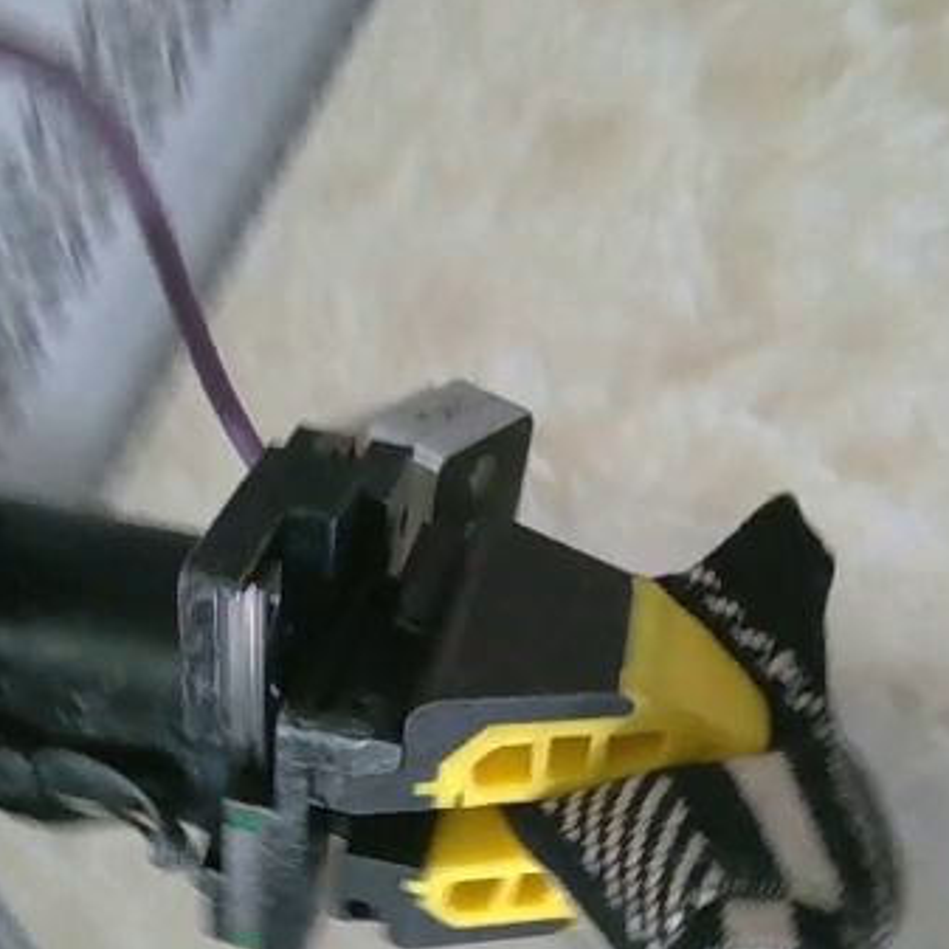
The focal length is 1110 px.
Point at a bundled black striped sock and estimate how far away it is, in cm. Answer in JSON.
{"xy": [742, 885], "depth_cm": 17.4}
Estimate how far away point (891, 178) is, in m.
0.362
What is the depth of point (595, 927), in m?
0.186
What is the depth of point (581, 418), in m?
0.410
